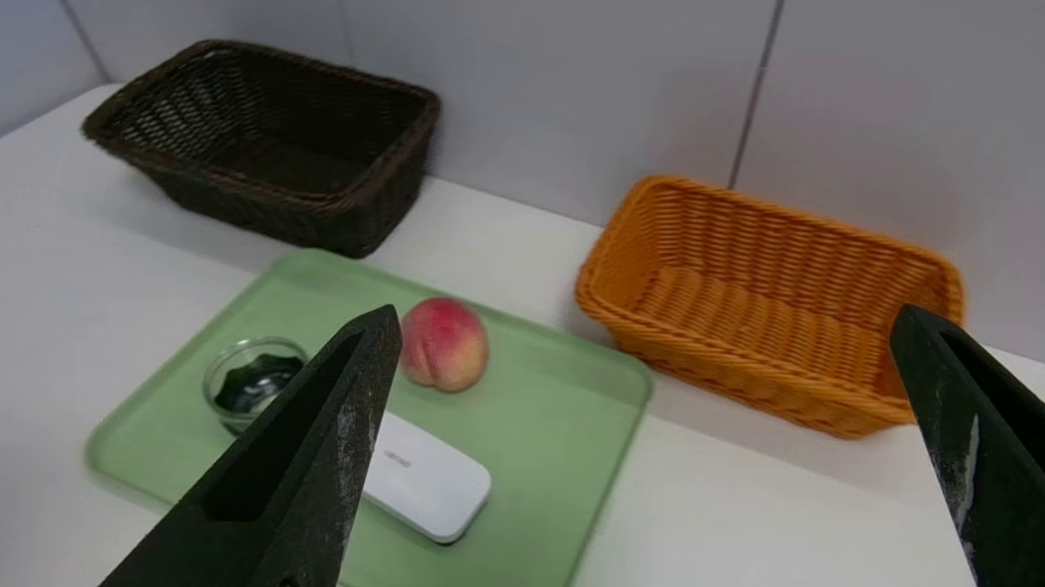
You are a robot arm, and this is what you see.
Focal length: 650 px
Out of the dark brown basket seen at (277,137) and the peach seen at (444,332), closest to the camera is the peach.
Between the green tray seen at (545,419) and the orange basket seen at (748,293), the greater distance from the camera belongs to the orange basket.
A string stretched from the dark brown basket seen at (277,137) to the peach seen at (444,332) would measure 41.5 centimeters.
